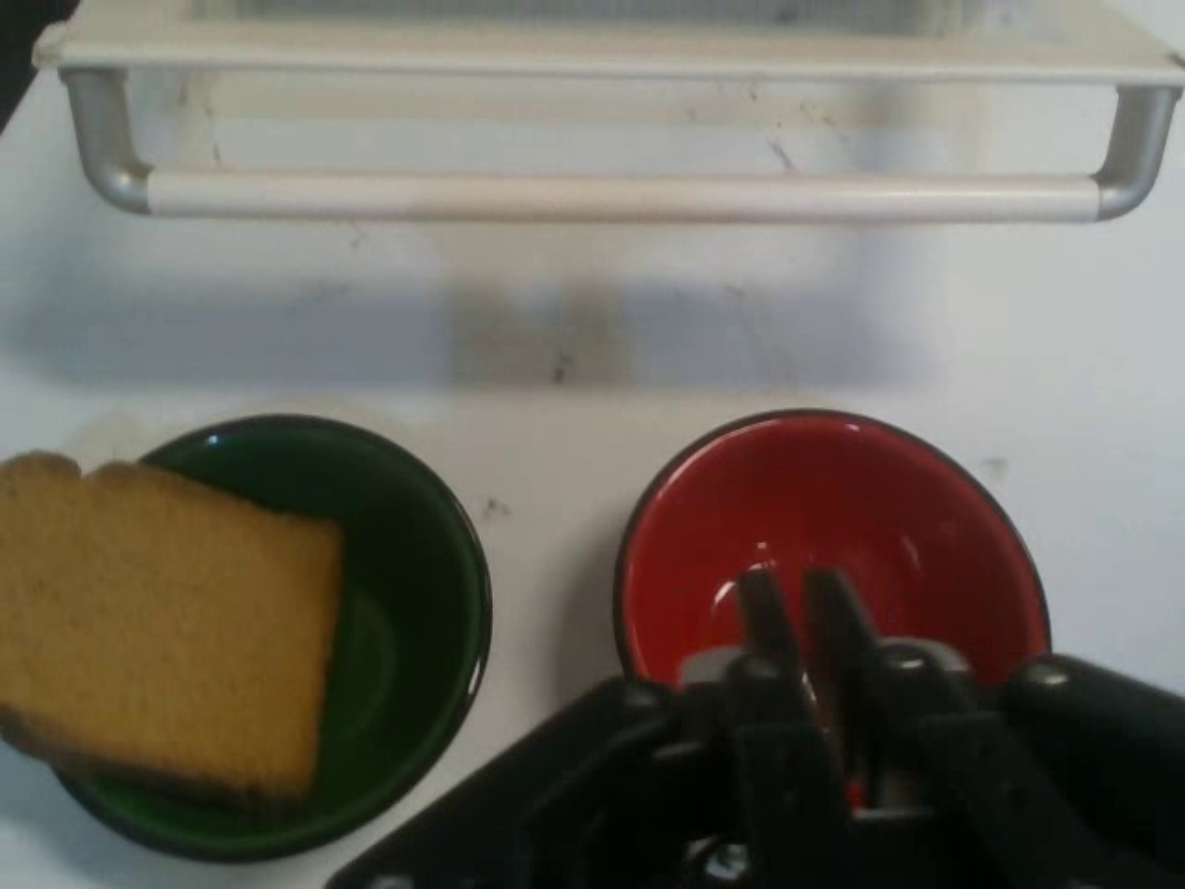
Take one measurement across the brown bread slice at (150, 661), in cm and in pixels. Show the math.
Physical span ≈ 10.5 cm
Edge pixels: (133, 775), (178, 476)
Span in pixels = √((178 − 133)² + (775 − 476)²) = 302 px
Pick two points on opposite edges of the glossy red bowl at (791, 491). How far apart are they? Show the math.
Physical span ≈ 14.9 cm
Edge pixels: (623, 547), (1024, 547)
Span in pixels = 1024 − 623 = 401 px
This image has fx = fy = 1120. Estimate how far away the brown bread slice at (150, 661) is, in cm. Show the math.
Depth = focal length × physical span / span in pixels = 1120 × 10.5 / 302 = 38.9 cm
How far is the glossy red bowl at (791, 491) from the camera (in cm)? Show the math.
Depth = focal length × physical span / span in pixels = 1120 × 14.9 / 401 = 41.6 cm
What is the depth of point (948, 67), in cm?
37.8
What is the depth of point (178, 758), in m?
0.347
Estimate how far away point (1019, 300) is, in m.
0.527
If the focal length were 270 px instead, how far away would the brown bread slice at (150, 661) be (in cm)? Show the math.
Depth = focal length × physical span / span in pixels = 270 × 10.5 / 302 = 9.4 cm
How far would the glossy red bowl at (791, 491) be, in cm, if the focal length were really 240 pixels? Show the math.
Depth = focal length × physical span / span in pixels = 240 × 14.9 / 401 = 8.9 cm
